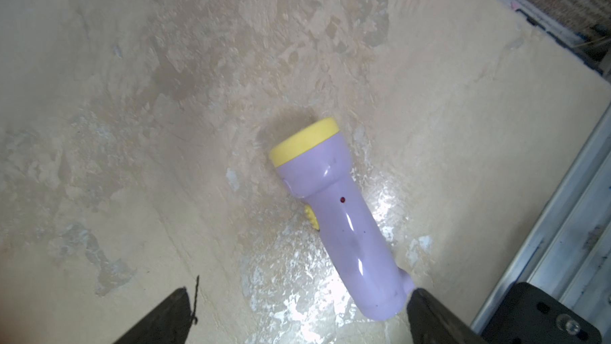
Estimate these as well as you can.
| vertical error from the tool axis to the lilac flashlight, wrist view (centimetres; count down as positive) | -0.7 |
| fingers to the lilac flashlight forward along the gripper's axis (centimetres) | 4.6 |
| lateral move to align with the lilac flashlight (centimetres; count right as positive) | 1.9 |
